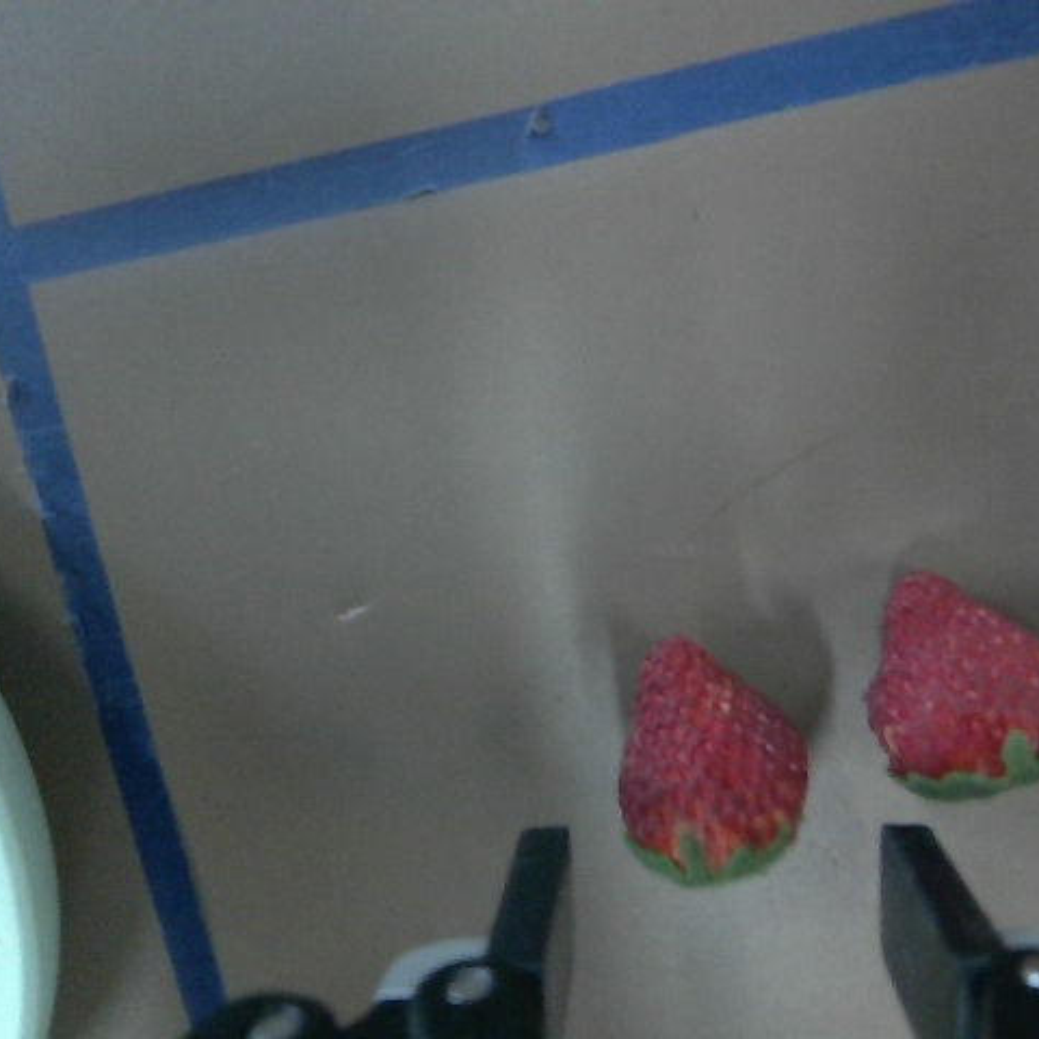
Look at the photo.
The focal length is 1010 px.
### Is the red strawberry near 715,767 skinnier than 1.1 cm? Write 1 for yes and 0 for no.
0

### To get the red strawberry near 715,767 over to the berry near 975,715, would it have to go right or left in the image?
Right

